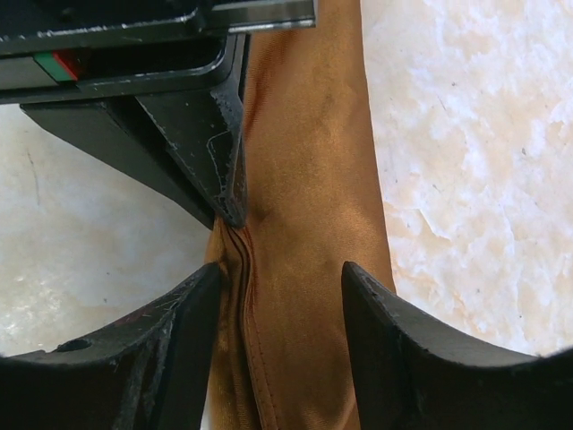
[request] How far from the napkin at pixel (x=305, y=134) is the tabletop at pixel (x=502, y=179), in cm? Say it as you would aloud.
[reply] thirteen centimetres
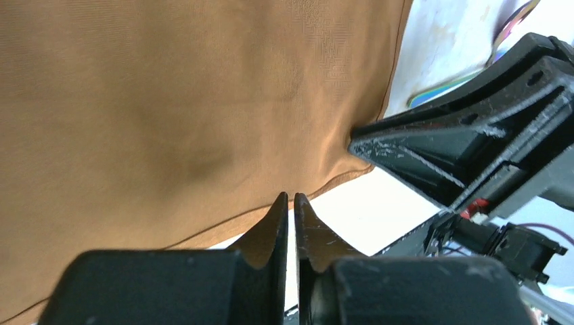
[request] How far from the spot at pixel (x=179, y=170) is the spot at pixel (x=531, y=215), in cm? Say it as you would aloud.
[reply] fifty-six centimetres
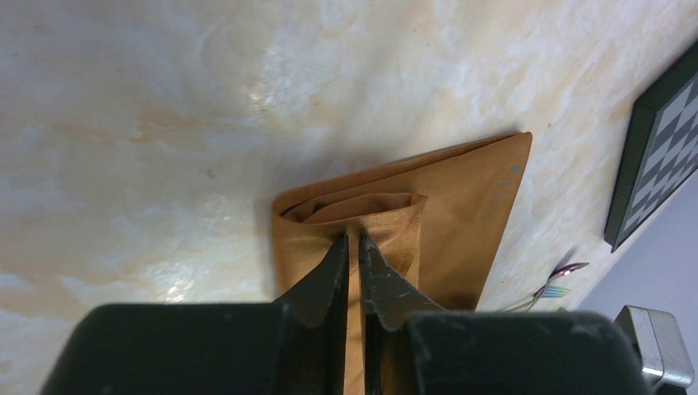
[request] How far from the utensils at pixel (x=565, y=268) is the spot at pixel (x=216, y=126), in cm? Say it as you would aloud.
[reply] forty-nine centimetres
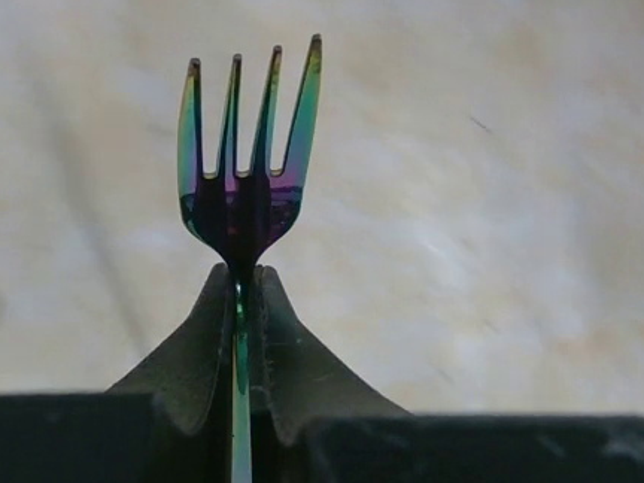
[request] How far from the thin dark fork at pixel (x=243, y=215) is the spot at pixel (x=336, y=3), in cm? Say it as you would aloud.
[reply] fifteen centimetres
